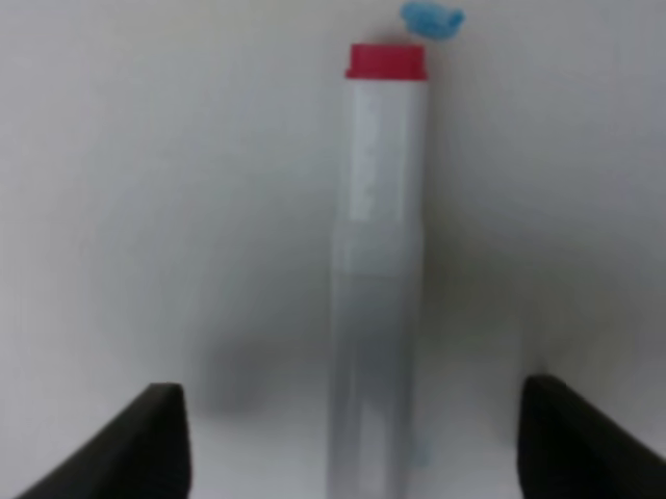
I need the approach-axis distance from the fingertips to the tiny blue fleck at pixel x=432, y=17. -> 2.2cm
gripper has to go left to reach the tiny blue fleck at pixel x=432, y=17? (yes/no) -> No
